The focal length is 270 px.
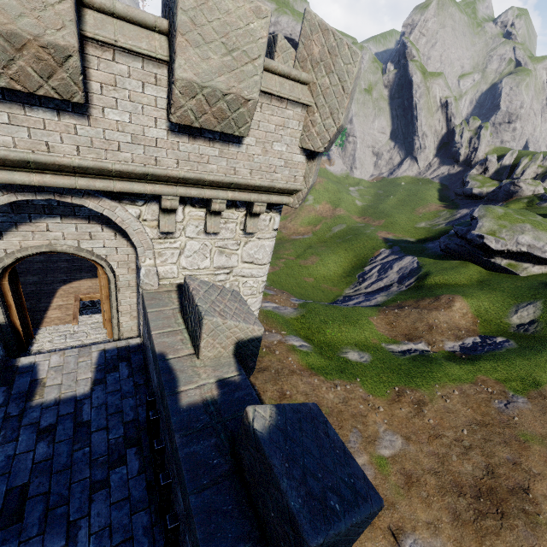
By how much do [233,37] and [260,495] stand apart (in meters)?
5.98

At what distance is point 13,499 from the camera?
4043 millimetres

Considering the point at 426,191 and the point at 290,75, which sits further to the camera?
the point at 426,191

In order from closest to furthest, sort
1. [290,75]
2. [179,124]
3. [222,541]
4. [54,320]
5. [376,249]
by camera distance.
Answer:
[222,541], [179,124], [290,75], [54,320], [376,249]

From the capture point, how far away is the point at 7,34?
10.1ft

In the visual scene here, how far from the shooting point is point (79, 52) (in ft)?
11.2

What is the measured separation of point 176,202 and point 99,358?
13.6 ft

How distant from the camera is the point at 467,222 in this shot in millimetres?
40531

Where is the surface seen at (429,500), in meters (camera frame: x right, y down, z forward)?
(8.34, 12.13, 14.62)

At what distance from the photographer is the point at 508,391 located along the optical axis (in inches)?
790

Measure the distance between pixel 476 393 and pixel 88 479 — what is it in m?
24.3

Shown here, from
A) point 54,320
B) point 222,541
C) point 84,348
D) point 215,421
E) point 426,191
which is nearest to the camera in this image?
point 222,541

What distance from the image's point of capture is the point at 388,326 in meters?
29.3

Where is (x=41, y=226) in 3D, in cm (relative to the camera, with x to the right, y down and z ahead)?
(-467, -95, 550)

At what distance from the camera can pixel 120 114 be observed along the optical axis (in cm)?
427

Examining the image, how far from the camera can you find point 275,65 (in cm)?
497

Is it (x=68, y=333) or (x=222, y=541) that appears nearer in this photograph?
(x=222, y=541)

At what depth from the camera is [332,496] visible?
2.71 meters

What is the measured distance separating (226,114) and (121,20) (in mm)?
1766

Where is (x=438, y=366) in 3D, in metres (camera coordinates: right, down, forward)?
(13.47, 7.55, 22.28)

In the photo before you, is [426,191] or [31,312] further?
[426,191]

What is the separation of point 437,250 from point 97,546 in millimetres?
49456

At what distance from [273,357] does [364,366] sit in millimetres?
7860
